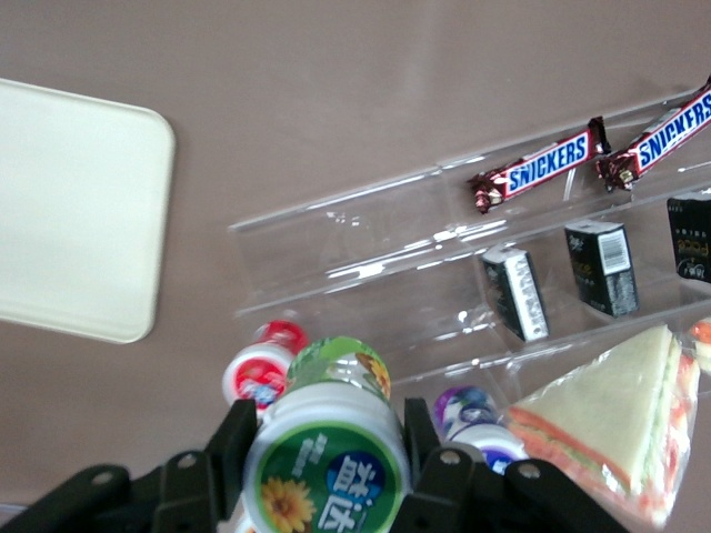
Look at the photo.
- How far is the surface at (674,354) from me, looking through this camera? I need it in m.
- It's about 0.323 meters away.
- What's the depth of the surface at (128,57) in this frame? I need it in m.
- 0.452 meters from the camera.
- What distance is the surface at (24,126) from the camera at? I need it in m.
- Its depth is about 0.465 meters.
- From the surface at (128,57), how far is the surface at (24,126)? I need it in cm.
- Somewhere around 13.9 centimeters.
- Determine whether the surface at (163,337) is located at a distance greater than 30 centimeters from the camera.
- yes
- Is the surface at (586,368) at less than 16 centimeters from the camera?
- no
